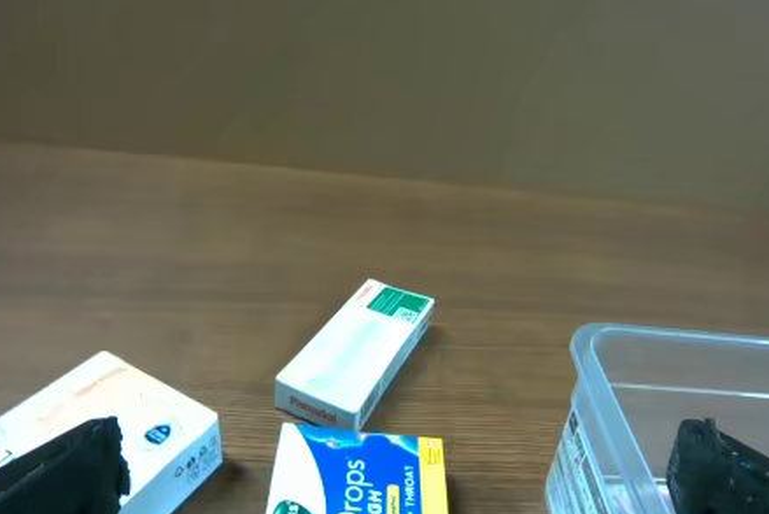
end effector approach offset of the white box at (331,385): 17.1 cm
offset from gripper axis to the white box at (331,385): left by 3.7 cm / down by 12.9 cm
